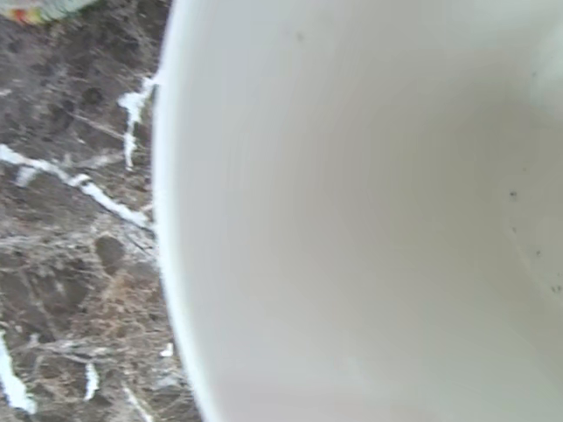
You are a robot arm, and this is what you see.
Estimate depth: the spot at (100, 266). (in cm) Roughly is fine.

Roughly 32 centimeters.

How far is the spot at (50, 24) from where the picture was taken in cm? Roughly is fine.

Around 34 centimeters.

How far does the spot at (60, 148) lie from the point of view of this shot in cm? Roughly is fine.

Depth: 33 centimeters.

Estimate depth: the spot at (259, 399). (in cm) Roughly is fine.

About 8 centimeters.

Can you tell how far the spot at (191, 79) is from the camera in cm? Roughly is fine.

That's 7 centimeters.

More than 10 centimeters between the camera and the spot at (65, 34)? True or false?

True

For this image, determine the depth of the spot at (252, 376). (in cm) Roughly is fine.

The spot at (252, 376) sits about 8 centimeters away.

